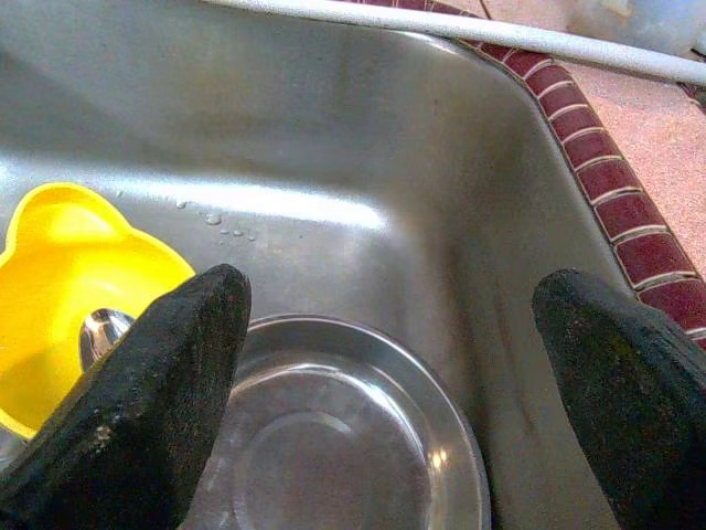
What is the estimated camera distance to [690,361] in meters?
0.06

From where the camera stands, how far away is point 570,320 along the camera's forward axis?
0.09 metres

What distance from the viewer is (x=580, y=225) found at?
174 mm

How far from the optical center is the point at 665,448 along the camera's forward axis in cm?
6.2

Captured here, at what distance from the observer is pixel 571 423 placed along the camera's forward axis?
0.283 feet

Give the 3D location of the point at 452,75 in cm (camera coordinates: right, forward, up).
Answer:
(5.6, 25.6, 10.5)

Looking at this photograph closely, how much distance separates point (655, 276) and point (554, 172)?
6.7 cm

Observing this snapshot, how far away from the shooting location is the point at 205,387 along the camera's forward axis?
0.246 feet

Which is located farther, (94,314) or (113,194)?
(113,194)

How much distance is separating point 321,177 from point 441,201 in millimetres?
98

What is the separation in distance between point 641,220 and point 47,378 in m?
0.28

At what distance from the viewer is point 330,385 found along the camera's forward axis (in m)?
0.26

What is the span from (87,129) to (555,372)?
13.01 inches

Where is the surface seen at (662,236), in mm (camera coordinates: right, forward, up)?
(108, 155, 7)

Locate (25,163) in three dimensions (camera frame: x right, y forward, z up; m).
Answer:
(-0.237, 0.314, 0.066)

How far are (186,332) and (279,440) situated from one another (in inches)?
7.84

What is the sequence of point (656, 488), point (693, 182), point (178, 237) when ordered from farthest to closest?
point (178, 237), point (693, 182), point (656, 488)

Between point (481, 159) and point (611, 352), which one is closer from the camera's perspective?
point (611, 352)

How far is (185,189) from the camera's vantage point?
0.33 metres

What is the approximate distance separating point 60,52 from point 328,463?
0.29 m

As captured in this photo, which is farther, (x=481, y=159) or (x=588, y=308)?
(x=481, y=159)

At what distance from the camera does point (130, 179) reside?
327 mm

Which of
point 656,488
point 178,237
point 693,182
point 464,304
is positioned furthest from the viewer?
point 178,237
